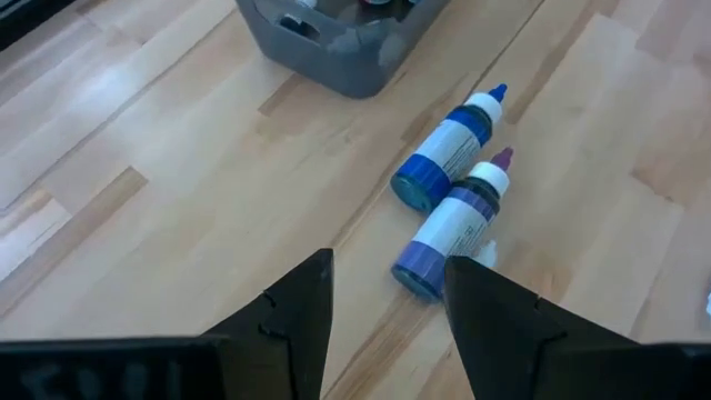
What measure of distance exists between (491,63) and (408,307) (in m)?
0.217

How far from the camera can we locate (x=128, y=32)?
1.050ft

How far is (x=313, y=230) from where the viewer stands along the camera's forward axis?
10.05 inches

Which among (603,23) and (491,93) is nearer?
(491,93)

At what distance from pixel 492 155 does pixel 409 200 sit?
8.0 centimetres

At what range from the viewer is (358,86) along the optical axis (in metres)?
0.279

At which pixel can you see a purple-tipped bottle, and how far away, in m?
[454,223], 0.222 m

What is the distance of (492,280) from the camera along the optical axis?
83 millimetres

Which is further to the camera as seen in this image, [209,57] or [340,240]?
[209,57]

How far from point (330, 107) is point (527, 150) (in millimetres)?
159

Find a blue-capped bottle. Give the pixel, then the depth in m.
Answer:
[450, 150], 0.241 m

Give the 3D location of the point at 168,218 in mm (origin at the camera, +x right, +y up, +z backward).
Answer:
(-138, -10, -259)

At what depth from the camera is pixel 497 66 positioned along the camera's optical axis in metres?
0.307

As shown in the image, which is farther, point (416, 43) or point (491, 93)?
point (416, 43)

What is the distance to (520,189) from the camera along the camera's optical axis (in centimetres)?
26.7

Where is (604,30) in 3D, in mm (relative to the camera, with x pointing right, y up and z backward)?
(222, 157, -321)

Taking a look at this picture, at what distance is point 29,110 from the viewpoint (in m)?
0.291

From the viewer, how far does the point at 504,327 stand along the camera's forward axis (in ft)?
0.231

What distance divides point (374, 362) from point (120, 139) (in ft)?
0.837
